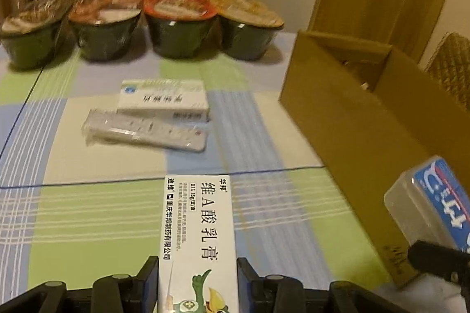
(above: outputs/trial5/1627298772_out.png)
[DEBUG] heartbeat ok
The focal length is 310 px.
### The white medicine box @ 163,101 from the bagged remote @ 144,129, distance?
5.7 centimeters

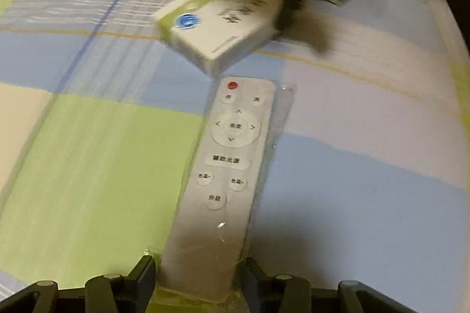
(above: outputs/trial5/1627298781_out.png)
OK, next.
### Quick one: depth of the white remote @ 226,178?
16.6 centimeters

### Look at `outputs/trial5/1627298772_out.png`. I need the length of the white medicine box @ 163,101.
12.1 centimeters

